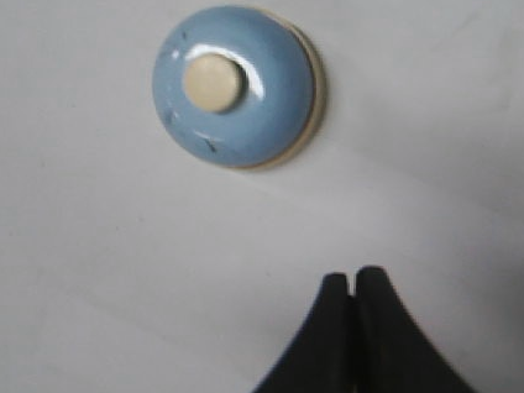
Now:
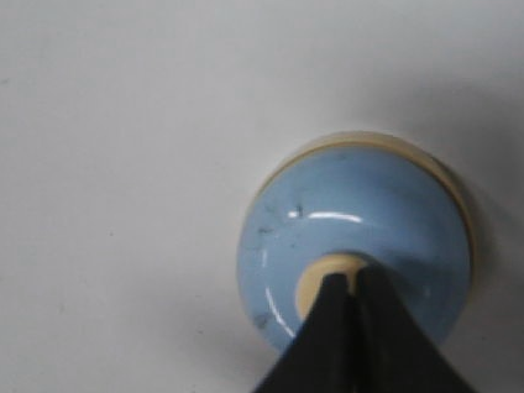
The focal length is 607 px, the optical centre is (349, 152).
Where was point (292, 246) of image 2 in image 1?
[180, 58]
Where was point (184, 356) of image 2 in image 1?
[130, 187]
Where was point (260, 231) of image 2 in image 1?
[161, 57]
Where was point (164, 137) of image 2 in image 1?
[105, 31]
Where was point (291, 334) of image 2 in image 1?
[186, 119]
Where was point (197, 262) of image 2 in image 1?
[134, 117]
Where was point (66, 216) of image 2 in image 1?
[41, 95]
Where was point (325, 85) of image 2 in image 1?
out of view
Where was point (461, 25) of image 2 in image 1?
out of view
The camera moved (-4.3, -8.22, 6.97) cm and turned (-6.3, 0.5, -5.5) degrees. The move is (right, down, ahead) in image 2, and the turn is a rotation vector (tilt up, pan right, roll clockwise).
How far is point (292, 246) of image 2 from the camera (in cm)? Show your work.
In image 1: (180, 58)
Lens distortion: small
Corrected for the turn = (180, 58) rotated by (6.3, -0.5, 5.5) degrees = (183, -29)
Parallax in y = -29 - 246 = -275 px
Pixels from centre = -29 - 152 = -181 px
Depth = (focal length × move down - pixels from centre × move ahead) / parallax = (607 × (-8.22) - (-181) × 6.97) / (-275) = (-4989.54 - (-1261.57)) / (-275) = -3727.97 / (-275) = 13.6 cm
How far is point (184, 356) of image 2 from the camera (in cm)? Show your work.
In image 1: (130, 187)
Lens distortion: small
Corrected for the turn = (130, 187) rotated by (6.3, -0.5, 5.5) degrees = (124, 99)
Parallax in y = 99 - 356 = -257 px
Pixels from centre = 99 - 152 = -53 px
Depth = (focal length × move down - pixels from centre × move ahead) / parallax = (607 × (-8.22) - (-53) × 6.97) / (-257) = (-4989.54 - (-369.41)) / (-257) = -4620.13 / (-257) = 18.0 cm
